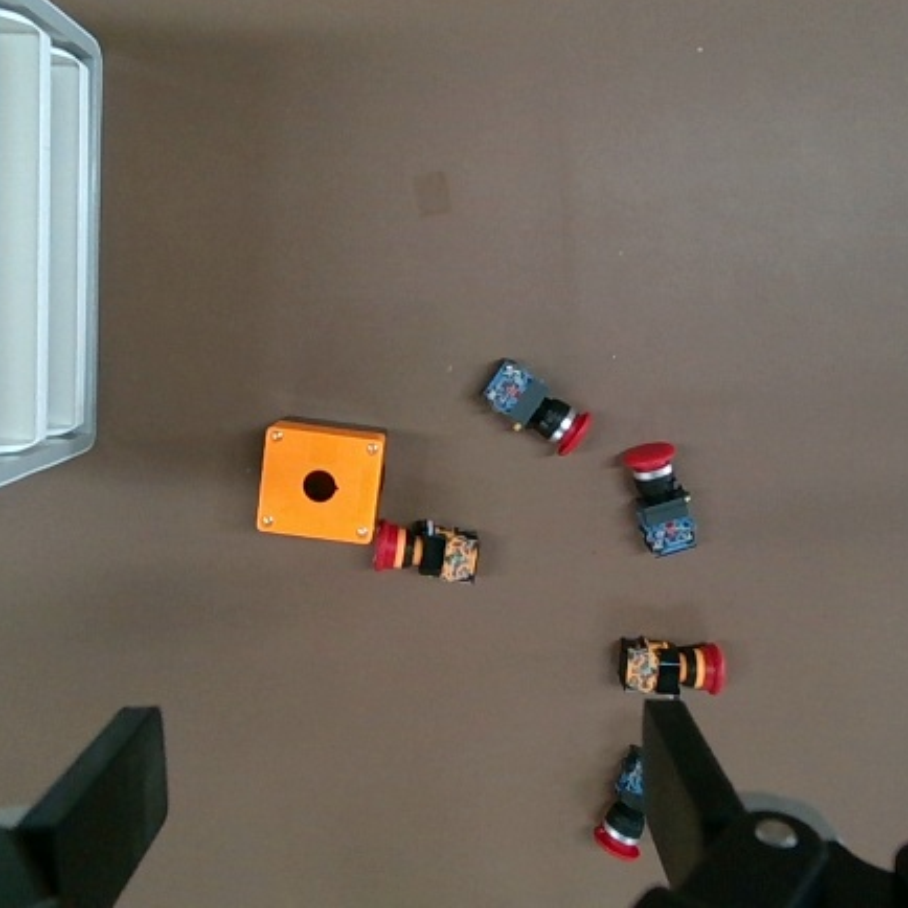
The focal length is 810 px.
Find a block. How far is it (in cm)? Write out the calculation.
Position in the image: (319, 467)
Endpoints: (262, 473), (380, 488)
Size in pixels = √((380 − 262)² + (488 − 473)²) = 119 px
Real size ≈ 7.9 cm
Depth = focal length × real size / size in pixels = 810 × 7.9 / 119 = 53.8 cm
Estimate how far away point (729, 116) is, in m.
0.578
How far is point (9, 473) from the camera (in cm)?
46.7
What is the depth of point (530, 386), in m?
0.576
